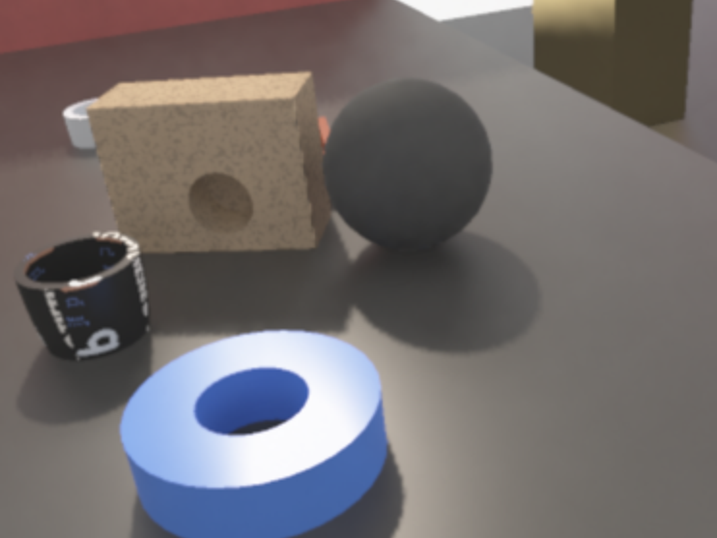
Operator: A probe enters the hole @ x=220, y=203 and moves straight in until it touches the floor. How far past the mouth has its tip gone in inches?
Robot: 0.9
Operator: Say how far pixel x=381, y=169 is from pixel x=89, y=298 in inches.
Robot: 4.3
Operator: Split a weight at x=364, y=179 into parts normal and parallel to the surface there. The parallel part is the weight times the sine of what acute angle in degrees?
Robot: 78
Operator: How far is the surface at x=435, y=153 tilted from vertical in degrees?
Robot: 25
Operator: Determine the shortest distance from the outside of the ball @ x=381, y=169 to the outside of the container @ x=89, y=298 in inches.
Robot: 2.9
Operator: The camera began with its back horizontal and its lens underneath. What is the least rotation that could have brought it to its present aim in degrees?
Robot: 63
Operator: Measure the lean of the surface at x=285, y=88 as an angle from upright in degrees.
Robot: 89
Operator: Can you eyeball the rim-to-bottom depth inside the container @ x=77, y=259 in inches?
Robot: 1.0
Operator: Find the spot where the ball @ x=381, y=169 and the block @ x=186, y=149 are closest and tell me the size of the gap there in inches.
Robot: 0.3
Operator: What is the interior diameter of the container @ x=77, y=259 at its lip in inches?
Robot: 1.4
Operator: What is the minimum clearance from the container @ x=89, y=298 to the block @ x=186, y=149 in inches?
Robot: 1.7
